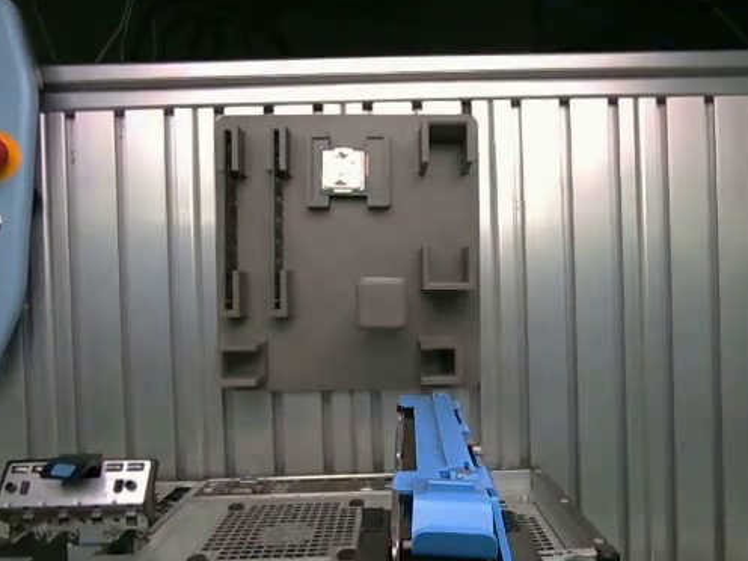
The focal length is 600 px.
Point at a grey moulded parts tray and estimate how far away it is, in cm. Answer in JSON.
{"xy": [350, 213], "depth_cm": 47.0}
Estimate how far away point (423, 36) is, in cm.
131.1
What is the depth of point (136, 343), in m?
0.479
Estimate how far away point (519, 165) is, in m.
0.485
